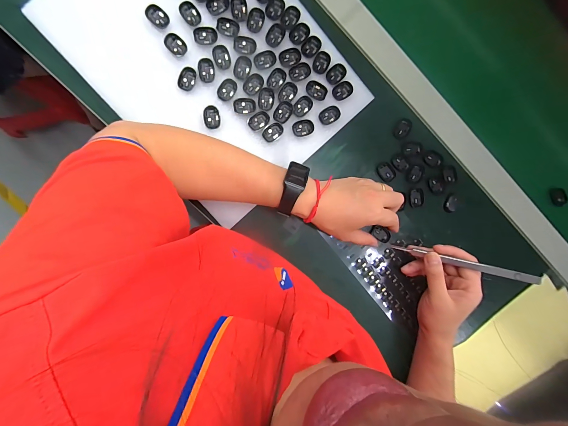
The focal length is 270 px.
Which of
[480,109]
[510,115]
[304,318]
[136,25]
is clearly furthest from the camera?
[480,109]

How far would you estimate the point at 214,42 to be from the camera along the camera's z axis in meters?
0.32

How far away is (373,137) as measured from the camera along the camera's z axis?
0.36 meters

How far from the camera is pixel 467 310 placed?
1.031 ft

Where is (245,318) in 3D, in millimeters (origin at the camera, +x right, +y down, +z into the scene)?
(-25, 69, 173)

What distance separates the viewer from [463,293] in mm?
320

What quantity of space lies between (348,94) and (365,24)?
10.7 centimetres

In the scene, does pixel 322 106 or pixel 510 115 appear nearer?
pixel 322 106

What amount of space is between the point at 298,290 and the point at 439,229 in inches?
10.03

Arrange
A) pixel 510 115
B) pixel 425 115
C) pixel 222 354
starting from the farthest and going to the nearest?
pixel 510 115 > pixel 425 115 > pixel 222 354

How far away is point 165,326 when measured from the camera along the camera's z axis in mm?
139

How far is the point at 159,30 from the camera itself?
31.7 cm

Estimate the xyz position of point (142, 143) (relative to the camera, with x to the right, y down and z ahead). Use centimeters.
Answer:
(-13.9, -6.8, 26.0)

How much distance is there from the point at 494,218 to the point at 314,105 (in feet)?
1.08

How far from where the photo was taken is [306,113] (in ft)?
1.11

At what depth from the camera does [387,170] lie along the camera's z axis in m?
0.36

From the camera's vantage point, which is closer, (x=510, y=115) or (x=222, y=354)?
(x=222, y=354)

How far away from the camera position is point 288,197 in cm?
29.5

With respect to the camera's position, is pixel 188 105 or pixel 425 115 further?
pixel 425 115

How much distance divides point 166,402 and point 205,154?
8.43 inches

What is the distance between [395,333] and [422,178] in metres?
0.22

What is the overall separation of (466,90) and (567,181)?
0.43m

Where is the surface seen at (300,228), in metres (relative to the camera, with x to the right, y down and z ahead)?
(0.022, 0.020, 0.358)
